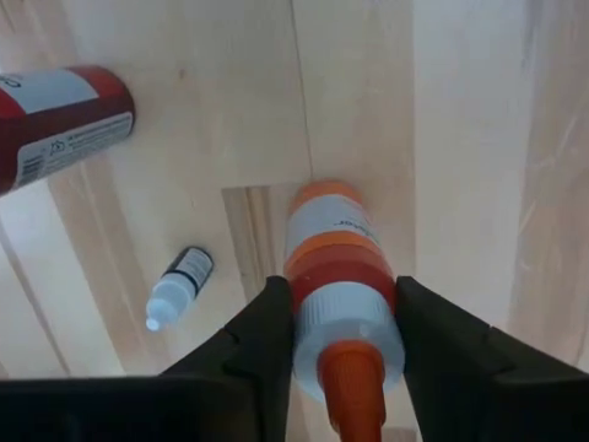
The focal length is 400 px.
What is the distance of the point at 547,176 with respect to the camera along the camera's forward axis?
0.526 feet

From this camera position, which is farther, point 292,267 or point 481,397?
point 292,267

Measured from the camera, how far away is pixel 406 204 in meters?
0.175

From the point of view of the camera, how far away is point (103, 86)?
6.27 inches

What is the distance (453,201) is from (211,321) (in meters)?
0.141

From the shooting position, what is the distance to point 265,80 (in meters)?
0.163

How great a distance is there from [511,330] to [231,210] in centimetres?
15.0

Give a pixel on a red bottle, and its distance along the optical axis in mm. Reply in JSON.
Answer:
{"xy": [21, 123], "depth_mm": 120}

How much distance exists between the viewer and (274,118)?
6.64 inches

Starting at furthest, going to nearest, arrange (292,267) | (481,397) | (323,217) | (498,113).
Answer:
(498,113), (323,217), (292,267), (481,397)

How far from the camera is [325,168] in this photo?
0.174m

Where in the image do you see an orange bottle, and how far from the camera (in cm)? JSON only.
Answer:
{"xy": [334, 264], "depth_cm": 10.3}

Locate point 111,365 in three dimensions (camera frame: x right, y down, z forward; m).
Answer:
(-0.115, 0.091, 0.251)

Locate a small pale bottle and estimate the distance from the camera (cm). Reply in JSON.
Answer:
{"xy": [178, 289], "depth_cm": 17.7}

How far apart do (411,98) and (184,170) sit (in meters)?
0.104

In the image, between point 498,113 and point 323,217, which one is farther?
point 498,113

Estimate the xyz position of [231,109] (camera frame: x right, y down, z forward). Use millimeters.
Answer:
(-27, -47, 170)

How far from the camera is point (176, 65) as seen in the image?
16.6 cm

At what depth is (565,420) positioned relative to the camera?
0.142 feet

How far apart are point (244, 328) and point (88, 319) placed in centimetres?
20.1
